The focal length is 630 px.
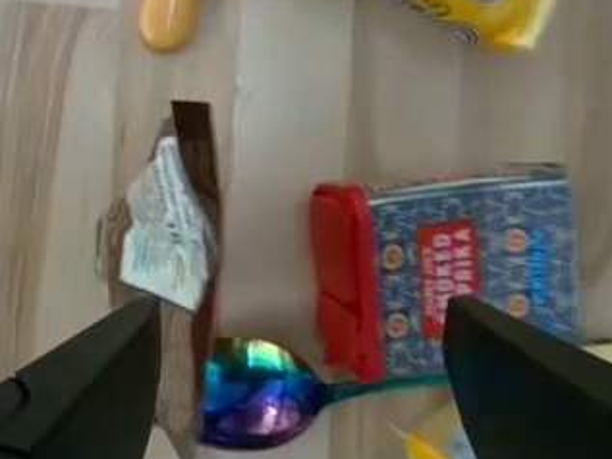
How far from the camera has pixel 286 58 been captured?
0.232 metres

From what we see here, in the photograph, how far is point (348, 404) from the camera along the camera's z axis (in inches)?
10.00

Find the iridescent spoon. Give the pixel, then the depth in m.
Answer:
[251, 394], 0.225 m

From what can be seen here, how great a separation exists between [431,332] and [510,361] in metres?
0.124

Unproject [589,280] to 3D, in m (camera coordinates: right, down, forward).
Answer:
(0.120, 0.021, 0.277)

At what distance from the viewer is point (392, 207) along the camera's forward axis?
0.662 ft

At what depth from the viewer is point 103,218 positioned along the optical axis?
220mm

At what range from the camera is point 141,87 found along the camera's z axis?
21.9 centimetres

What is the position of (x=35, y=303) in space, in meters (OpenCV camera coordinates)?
(-0.097, 0.027, 0.217)

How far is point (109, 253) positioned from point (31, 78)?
0.067 metres

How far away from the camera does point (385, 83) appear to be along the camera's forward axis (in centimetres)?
24.3

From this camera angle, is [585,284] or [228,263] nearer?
[228,263]

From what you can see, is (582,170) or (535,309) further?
(582,170)

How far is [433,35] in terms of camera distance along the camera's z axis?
246 mm

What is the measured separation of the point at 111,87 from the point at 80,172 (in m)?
0.032

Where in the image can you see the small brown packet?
[165,226]

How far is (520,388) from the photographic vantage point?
86mm

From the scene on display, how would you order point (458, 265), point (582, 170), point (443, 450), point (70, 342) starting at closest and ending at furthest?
point (70, 342) → point (458, 265) → point (443, 450) → point (582, 170)

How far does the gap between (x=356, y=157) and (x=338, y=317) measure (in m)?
0.064
